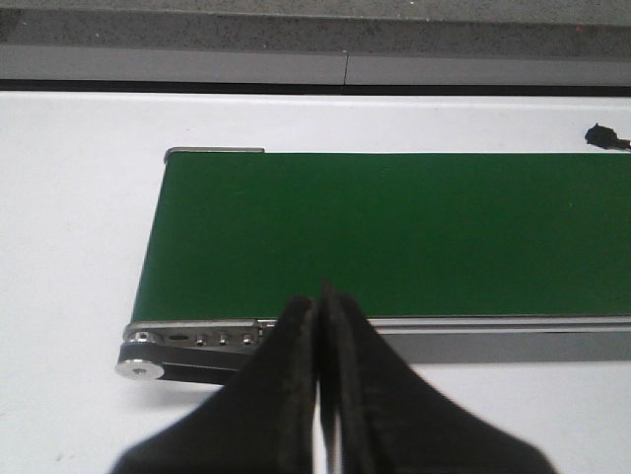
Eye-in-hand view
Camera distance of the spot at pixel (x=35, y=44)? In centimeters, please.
around 50.1 cm
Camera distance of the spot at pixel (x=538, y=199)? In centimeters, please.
around 38.0 cm
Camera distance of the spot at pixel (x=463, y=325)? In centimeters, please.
around 31.5 cm
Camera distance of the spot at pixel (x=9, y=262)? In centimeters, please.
around 39.8 cm
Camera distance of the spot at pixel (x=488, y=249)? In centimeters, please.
around 34.7 cm
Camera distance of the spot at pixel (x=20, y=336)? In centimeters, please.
around 36.0 cm
